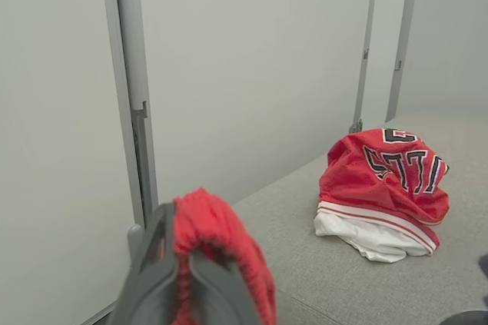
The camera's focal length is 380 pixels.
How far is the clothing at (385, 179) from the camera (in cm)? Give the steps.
Actual size ≈ 18.0 cm
Opposite edges: (375, 259), (392, 129)
Size in pixels = √((392 − 375)² + (259 − 129)²) = 131 px
Distance from the camera = focal length × actual size ÷ size in pixels = 380 × 18.0 ÷ 131 = 52.2 cm
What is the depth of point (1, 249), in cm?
62.2
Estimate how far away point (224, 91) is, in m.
0.913
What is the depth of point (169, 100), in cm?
80.0
